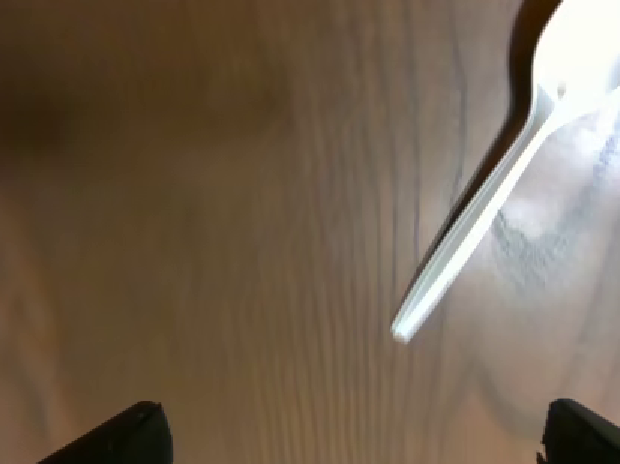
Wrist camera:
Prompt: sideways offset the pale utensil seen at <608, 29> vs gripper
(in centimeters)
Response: 8.7 cm to the right

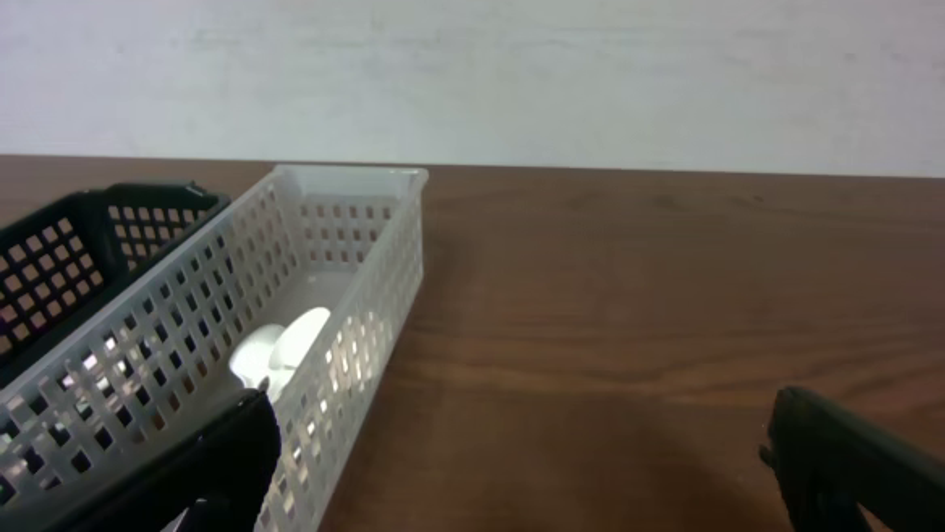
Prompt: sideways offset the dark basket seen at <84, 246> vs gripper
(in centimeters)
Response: 31.3 cm to the left

